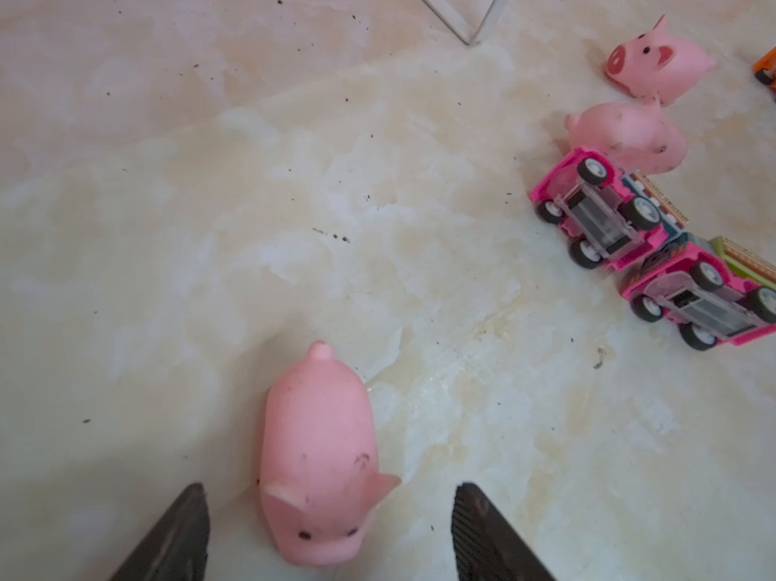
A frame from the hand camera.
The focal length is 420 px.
- The pink truck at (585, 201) left of the jaws? (Y/N)
= N.
- With the pink truck as reference, answer right or left: where is the pink pig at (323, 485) in the image?
= left
- What vertical direction in the picture is the pink pig from the pink truck, up or down?
= down
